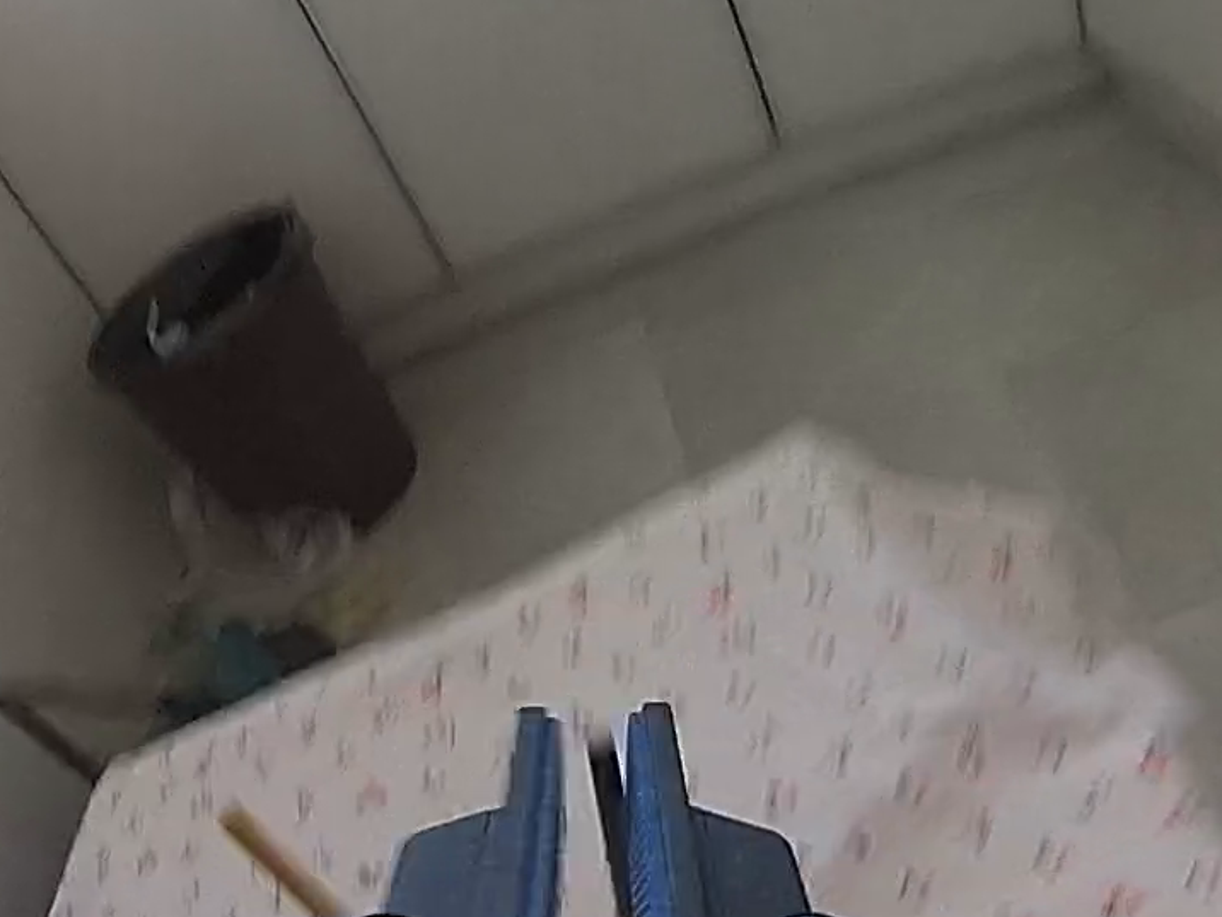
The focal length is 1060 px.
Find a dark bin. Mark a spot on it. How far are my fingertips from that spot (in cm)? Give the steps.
Where the fingertips would meet: pixel (598, 777), depth ≈ 12.9 cm
Dark bin: pixel (234, 349), depth ≈ 89.8 cm
Forward = object depth − fingertip depth = 89.8 − 12.9 = 76.9 cm
Right of the fingertips ≈ -31.8 cm
Down from the fingertips ≈ -16.0 cm
Distance = √(forward² + right² + down²) = √(76.9² + (-31.8)² + (-16.0)²) = 84.7 cm
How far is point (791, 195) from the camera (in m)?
1.19
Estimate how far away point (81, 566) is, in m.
0.97
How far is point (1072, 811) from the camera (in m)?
0.36
